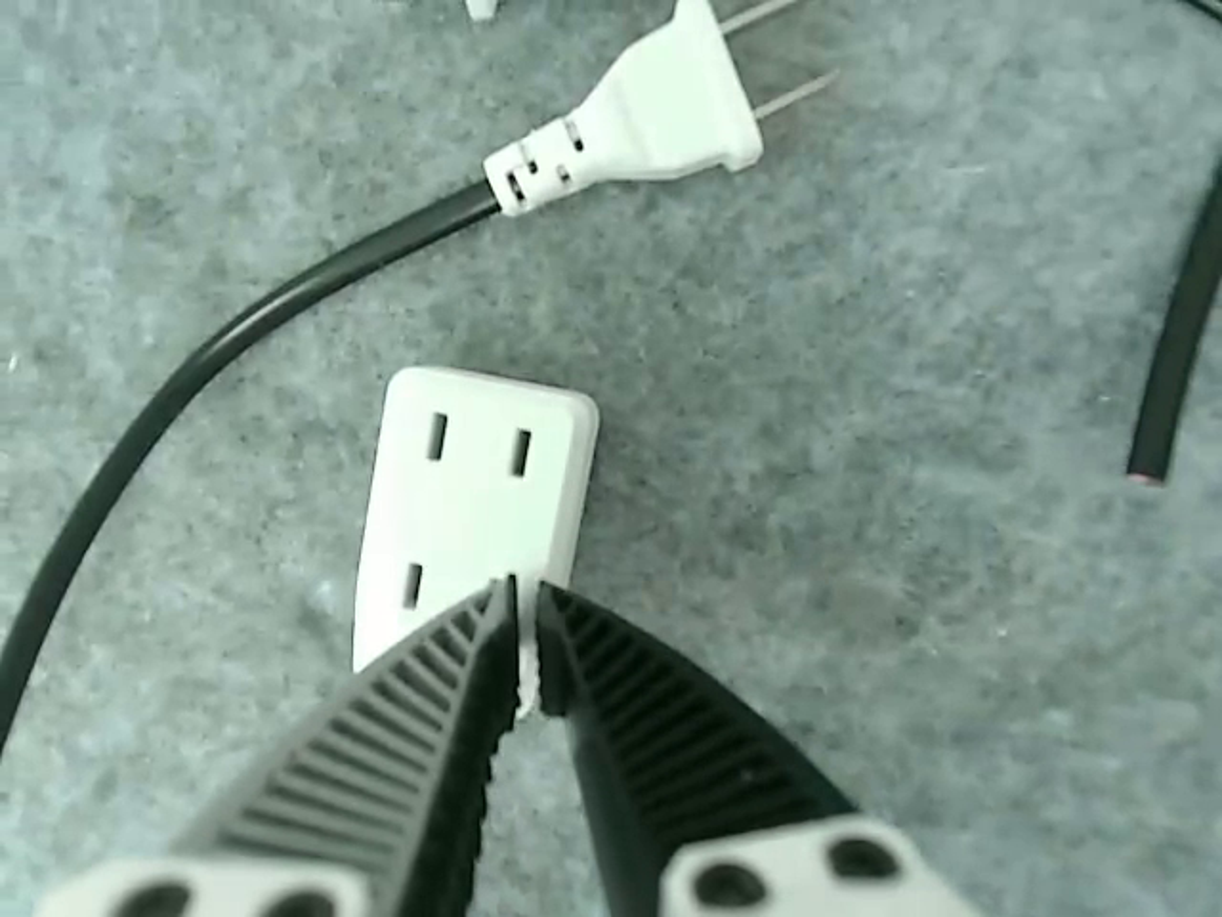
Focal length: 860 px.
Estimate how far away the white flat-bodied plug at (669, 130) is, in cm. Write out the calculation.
Physical size ≈ 2.0 cm
Opposite edges: (613, 63), (702, 170)
Apparent size = √((702 − 613)² + (170 − 63)²) = 139 px
Depth = focal length × physical size ÷ apparent size = 860 × 2.0 ÷ 139 = 12.4 cm
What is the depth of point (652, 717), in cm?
9.4
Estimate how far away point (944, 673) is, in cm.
13.6
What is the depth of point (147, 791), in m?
0.151
